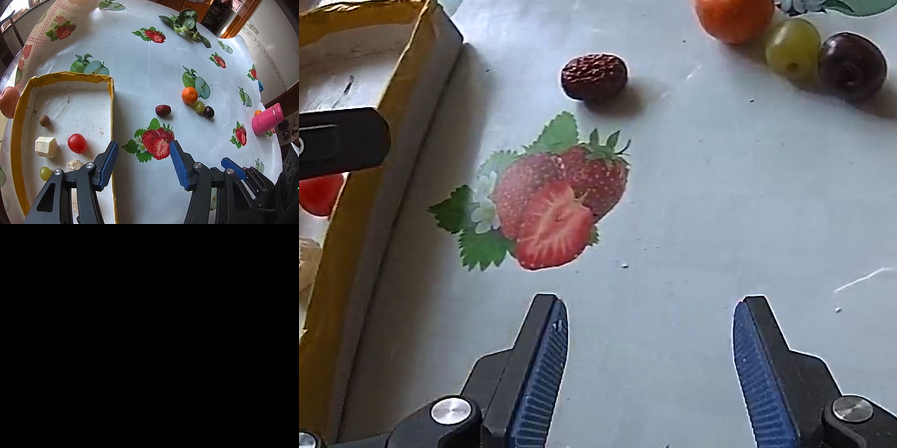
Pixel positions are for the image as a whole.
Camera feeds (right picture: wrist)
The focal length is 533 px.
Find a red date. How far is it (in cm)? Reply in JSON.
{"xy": [594, 78], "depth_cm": 22.7}
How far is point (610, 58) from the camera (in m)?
0.229
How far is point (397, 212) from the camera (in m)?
0.239
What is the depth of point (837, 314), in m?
0.163
